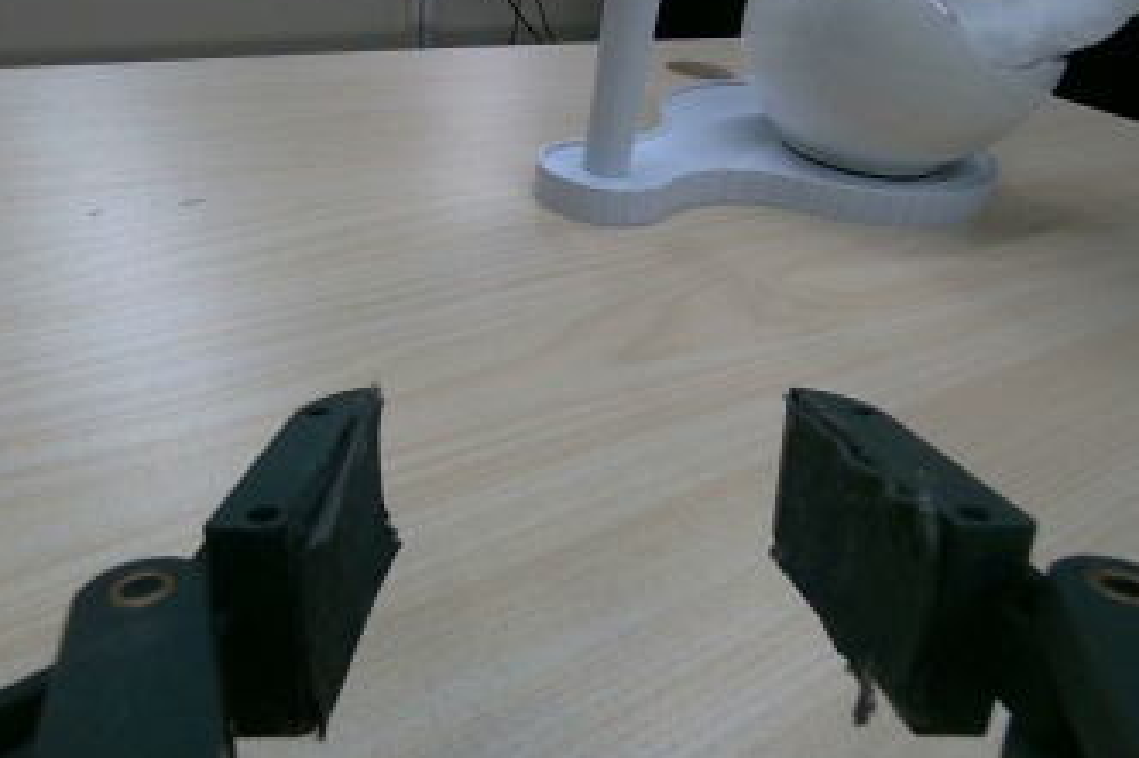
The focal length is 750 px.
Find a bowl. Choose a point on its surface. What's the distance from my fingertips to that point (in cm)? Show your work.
Where the fingertips would meet: at (584, 437), depth: about 11.4 cm
Bowl: at (886, 101), depth: about 29.7 cm
Forward = object depth - fingertip depth = 29.7 - 11.4 = 18.3 cm
Right of the fingertips: about 13.7 cm
Down from the fingertips: about -12.2 cm
Straight-line distance = sqrt(forward^2 + right^2 + down^2) = sqrt(18.3^2 + 13.7^2 + (-12.2)^2) = 25.9 cm
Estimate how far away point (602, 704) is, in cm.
13.5
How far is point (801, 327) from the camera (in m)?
0.251
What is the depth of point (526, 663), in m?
0.140
